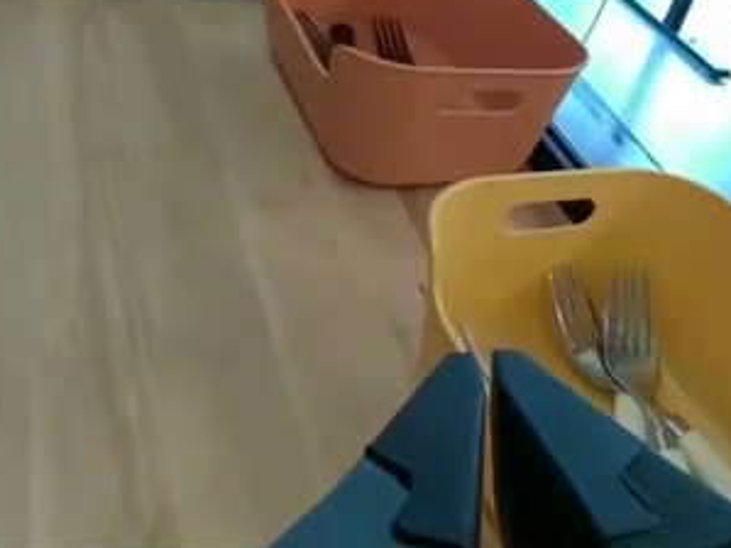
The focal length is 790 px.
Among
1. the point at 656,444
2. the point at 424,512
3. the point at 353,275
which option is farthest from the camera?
the point at 353,275

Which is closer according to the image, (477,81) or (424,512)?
(424,512)

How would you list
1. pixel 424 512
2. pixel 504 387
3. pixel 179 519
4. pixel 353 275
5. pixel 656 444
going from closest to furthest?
pixel 424 512 < pixel 504 387 < pixel 179 519 < pixel 656 444 < pixel 353 275

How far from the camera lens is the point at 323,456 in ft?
0.950

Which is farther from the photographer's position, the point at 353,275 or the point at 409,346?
the point at 353,275

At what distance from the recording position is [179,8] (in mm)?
535

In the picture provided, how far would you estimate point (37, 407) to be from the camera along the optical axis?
0.925 feet

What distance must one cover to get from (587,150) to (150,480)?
336 mm

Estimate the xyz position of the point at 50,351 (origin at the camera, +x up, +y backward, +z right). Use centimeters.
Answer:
(-2.9, -30.2, -11.8)

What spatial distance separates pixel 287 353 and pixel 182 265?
66 millimetres

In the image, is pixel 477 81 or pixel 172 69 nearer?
pixel 477 81

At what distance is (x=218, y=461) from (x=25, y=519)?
0.062m

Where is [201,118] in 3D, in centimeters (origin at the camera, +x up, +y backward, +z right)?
(8.6, -43.9, -9.0)

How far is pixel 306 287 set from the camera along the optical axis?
355 mm

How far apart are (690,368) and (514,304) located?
0.277 feet

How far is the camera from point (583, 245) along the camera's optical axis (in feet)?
1.171

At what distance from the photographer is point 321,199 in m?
0.407

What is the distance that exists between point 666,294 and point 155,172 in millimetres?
253

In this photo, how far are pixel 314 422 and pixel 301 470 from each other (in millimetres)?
23

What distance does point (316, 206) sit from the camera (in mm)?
401

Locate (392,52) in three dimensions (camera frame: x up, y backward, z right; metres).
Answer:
(0.152, -0.539, 0.019)

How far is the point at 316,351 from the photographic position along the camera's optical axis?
1.076ft

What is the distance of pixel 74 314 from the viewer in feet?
1.043
